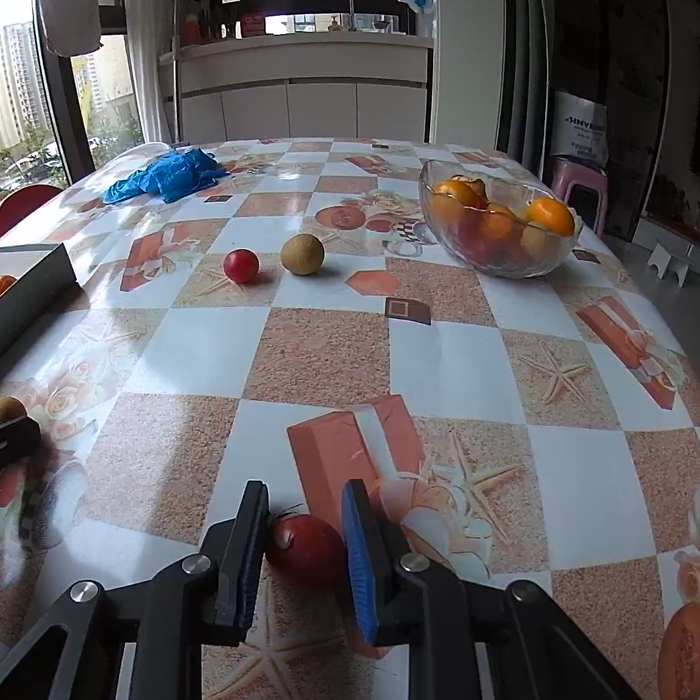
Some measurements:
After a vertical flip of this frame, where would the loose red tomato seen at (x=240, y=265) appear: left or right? left
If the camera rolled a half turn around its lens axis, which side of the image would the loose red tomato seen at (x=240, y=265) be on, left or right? right
